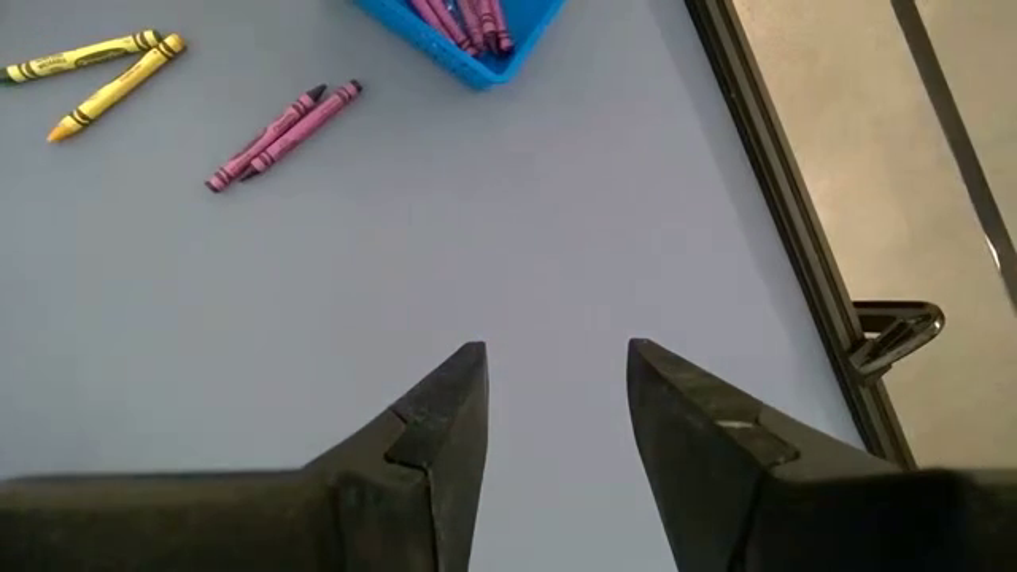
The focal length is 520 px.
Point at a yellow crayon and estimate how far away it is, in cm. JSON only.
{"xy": [170, 46], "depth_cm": 29.8}
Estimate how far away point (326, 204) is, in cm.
31.7
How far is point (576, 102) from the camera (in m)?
0.35
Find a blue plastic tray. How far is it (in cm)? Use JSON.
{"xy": [485, 72], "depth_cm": 28.0}
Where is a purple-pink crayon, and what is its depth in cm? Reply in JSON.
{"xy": [302, 105], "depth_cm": 31.1}
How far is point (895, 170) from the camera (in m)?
1.34
